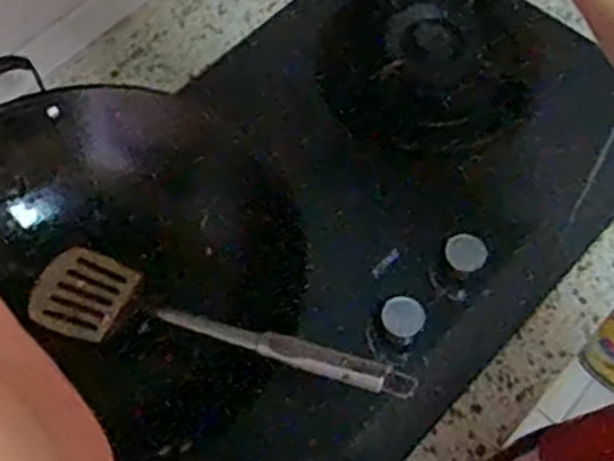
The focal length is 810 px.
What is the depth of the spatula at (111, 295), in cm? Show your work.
Edge pixels: (50, 260), (406, 397)
True size ≈ 29.5 cm
Apparent size = √((406 − 50)² + (397 − 260)²) = 381 px
Depth = focal length × true size ÷ apparent size = 810 × 29.5 ÷ 381 = 62.7 cm
